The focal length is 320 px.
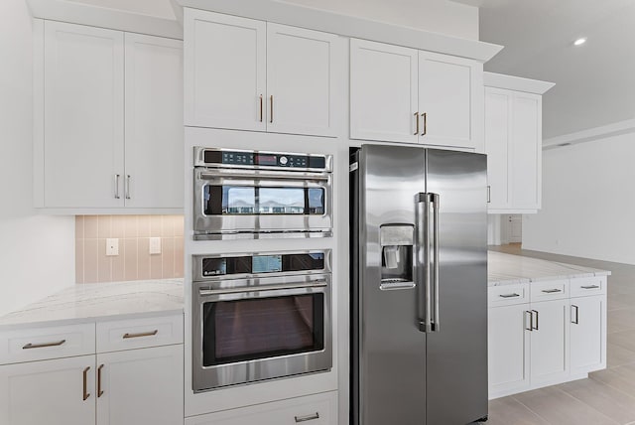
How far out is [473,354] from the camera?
2113 mm

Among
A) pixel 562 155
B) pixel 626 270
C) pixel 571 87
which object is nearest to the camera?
pixel 571 87

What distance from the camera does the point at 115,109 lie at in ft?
6.34

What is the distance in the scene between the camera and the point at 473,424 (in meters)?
2.21

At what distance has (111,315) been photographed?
1.63 m

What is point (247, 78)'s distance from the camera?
5.85 ft

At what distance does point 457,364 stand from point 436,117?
162cm

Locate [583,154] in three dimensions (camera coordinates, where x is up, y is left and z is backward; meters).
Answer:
(1.45, -6.64, -8.09)

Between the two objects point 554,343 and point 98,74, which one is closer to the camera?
point 98,74

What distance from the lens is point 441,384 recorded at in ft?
6.66

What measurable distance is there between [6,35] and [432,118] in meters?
2.39

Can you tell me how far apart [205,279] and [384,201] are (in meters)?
1.08

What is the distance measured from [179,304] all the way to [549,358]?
2.81 meters

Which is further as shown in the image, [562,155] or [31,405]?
[562,155]

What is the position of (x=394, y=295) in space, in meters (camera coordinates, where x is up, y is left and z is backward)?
(-0.49, -0.46, -1.94)

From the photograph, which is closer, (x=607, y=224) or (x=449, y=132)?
(x=449, y=132)

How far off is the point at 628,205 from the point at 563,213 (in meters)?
1.57

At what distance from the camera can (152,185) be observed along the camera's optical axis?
200 cm

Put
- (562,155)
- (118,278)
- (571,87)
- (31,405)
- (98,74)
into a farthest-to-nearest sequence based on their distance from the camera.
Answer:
(562,155)
(571,87)
(118,278)
(98,74)
(31,405)

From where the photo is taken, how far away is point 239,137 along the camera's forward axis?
1.77 m

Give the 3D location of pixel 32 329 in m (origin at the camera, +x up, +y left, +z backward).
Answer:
(-0.55, 1.35, -1.53)

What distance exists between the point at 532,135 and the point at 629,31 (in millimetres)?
1800

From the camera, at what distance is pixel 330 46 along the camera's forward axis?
193 centimetres
